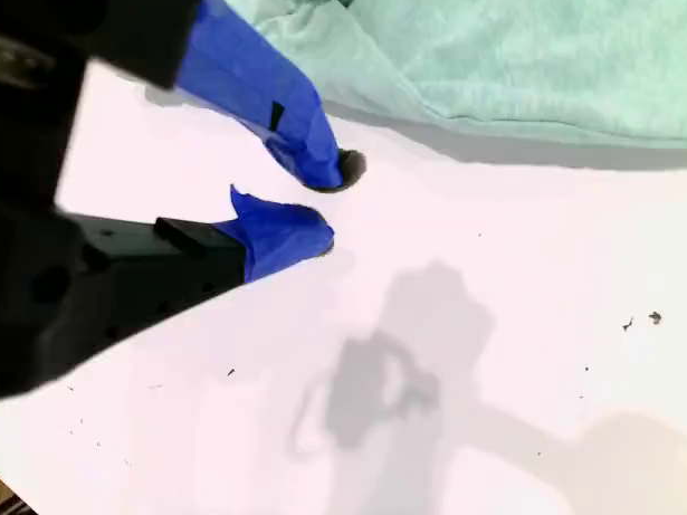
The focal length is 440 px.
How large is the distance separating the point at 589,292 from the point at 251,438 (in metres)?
0.163

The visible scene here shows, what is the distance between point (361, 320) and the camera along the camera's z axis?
19.1 centimetres

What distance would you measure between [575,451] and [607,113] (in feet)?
0.353

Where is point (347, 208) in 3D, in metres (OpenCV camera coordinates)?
(0.002, -0.022, 0.198)

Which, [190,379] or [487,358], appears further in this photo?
[190,379]

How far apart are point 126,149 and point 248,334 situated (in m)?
0.137

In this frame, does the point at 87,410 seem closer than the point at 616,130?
No

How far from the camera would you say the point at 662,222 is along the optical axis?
0.133 meters

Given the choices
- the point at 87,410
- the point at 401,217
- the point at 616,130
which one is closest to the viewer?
the point at 616,130

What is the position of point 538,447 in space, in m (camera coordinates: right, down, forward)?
(0.066, 0.064, 0.146)

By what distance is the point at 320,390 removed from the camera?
0.648 ft

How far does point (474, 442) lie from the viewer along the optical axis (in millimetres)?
159

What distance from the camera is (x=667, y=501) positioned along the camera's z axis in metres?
0.125

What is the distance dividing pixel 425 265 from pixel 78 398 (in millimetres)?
232

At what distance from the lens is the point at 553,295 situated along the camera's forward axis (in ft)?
0.489

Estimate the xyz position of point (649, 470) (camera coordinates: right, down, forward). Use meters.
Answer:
(0.091, 0.063, 0.128)

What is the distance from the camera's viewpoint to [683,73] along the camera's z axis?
0.420 feet

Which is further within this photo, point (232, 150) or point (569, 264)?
point (232, 150)

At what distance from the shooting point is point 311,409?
19.9 centimetres

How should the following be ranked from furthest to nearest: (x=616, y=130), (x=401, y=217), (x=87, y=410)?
(x=87, y=410)
(x=401, y=217)
(x=616, y=130)

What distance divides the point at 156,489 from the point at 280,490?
80 millimetres

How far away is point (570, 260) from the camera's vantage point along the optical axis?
5.78 inches

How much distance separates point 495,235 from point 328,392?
0.098 metres
